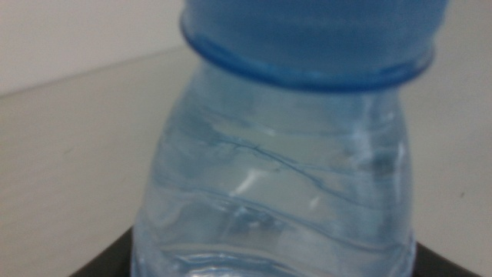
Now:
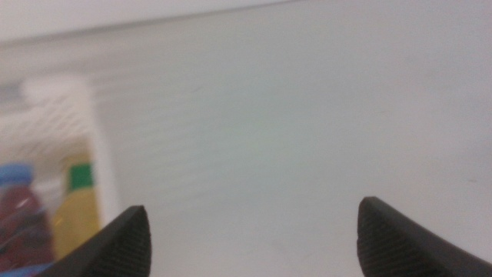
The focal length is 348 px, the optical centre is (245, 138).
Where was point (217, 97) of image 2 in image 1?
[91, 147]
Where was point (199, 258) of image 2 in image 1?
out of view
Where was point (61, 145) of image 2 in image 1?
out of view
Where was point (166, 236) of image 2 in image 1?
out of view
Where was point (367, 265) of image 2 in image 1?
on the gripper
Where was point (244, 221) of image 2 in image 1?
out of view
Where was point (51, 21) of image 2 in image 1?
out of view
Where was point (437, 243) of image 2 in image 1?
on the gripper
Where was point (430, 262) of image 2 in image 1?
on the gripper
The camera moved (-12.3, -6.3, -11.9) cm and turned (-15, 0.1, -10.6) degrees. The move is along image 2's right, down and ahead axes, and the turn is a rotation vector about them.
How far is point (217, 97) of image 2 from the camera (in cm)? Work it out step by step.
In image 1: (91, 147)
Lens distortion: small
Corrected for the turn = (91, 147) rotated by (15, -0.1, 10.6) degrees = (94, 25)
Parallax in x = 94 - 217 = -123 px
Pixels from centre = 94 - 245 = -151 px
Depth = (focal length * move right - pixels from centre * move ahead) / parallax = (348 * (-12.3) - (-151) * (-11.9)) / (-123) = (-4280.4 - 1796.9) / (-123) = -6077.3 / (-123) = 49.4 cm
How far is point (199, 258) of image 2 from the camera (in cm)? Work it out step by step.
In image 1: out of view, so can't triangulate
Depth by eye ~ 41.1 cm
